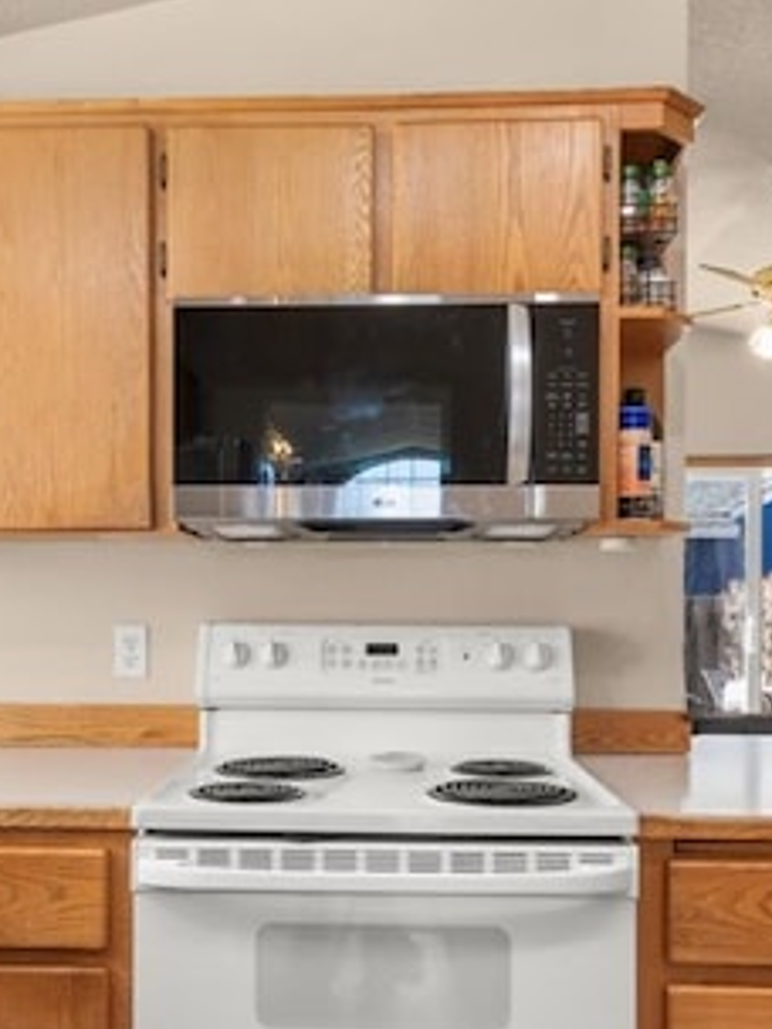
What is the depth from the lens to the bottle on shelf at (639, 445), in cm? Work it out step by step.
Edge pixels: (639, 386), (639, 519)
Physical size across the view ~ 23.7 cm
Apparent size = 519 - 386 = 133 px
Focal length ~ 1170 px
Distance from the camera = focal length * physical size / apparent size = 1170 * 23.7 / 133 = 208.5 cm
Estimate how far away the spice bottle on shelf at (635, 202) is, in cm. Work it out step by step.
Edge pixels: (633, 163), (633, 232)
Physical size across the view ~ 12.5 cm
Apparent size = 232 - 163 = 69 px
Distance from the camera = focal length * physical size / apparent size = 1170 * 12.5 / 69 = 212.0 cm
